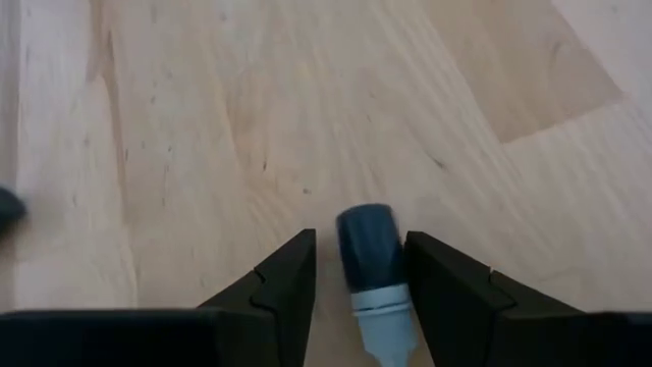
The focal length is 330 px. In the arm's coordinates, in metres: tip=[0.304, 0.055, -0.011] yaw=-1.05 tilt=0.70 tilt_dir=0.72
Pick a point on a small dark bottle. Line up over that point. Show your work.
Small dark bottle: pixel (369, 250)
Where the gripper would land: (359, 240)
Offset right in the image ~ 0.004 m
Offset up in the image ~ -0.006 m
Image right, in the arm's axes = (cos(yaw), sin(yaw)) = (cos(-1.05), sin(-1.05)) = (0.498, -0.867)
Image up, in the arm's axes = (-sin(yaw), cos(yaw)) = (0.867, 0.498)
Move = offset right * image right + offset up * image up = 0.004 * (0.498, -0.867) + (-0.006) * (0.867, 0.498) = (-0.003, -0.006) m
Target = tip + move = (0.304, 0.055) + (-0.003, -0.006) = (0.301, 0.049) m
Distance to move = sqrt((-0.003)**2 + (-0.006)**2) = 0.007 m
Already lined up (within 0.02 m)? 0.007 < 0.02, so yes
